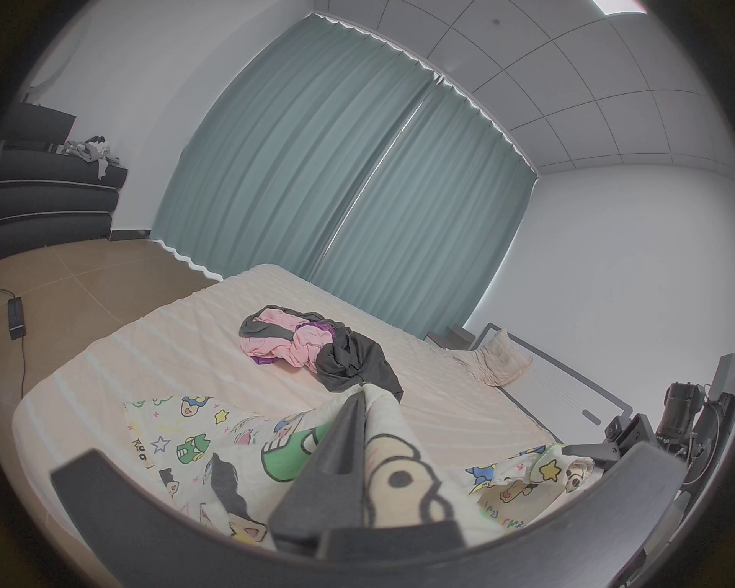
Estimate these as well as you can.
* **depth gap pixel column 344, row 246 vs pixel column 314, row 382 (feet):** 3.8
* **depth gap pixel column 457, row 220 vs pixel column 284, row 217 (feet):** 0.9
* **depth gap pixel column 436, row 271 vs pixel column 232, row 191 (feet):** 1.7
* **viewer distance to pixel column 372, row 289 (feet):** 5.7
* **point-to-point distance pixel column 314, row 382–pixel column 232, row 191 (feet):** 5.5
